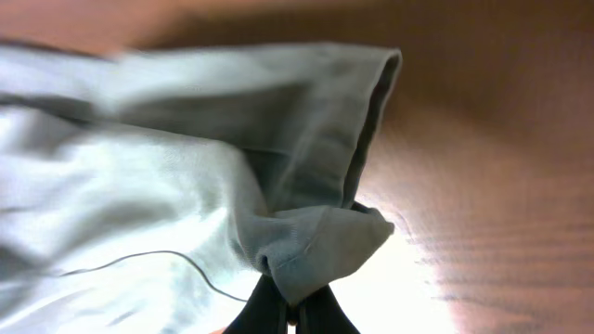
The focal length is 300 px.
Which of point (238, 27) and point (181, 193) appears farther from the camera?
point (181, 193)

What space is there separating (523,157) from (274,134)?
0.12 metres

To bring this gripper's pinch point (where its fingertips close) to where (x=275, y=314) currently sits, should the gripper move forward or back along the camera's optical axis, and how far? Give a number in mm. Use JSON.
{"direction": "back", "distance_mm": 35}

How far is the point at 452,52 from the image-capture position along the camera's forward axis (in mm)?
137

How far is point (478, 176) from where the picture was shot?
0.14 meters

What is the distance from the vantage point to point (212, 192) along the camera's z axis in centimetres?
17.9

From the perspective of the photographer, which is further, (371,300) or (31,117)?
(31,117)

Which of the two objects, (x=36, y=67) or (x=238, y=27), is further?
(x=36, y=67)

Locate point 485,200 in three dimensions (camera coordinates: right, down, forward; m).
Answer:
(0.092, 0.017, 0.143)

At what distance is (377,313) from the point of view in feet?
0.56

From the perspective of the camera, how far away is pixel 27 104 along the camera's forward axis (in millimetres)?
212

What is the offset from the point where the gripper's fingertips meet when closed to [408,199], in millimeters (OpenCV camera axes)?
(59, -17, 59)

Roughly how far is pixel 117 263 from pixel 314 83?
0.614 feet

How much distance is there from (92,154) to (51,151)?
0.123 feet

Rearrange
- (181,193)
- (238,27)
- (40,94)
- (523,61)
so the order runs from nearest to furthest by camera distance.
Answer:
1. (523,61)
2. (238,27)
3. (181,193)
4. (40,94)

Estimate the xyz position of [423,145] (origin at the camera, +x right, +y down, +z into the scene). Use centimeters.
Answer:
(6.3, -1.0, 14.7)

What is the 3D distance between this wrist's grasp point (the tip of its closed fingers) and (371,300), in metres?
0.10

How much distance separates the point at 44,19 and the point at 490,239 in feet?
0.99

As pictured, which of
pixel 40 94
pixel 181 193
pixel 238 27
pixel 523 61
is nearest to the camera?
pixel 523 61

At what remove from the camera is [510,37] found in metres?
0.13

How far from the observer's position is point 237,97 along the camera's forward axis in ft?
0.55

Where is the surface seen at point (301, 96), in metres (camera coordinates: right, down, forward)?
(0.004, -0.036, 0.157)

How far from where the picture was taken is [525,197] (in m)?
0.14

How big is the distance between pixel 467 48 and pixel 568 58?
39mm

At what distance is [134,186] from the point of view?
195 millimetres

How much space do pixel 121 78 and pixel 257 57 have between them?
0.308 ft

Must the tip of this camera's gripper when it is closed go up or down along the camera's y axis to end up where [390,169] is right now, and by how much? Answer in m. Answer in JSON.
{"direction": "up", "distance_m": 0.033}
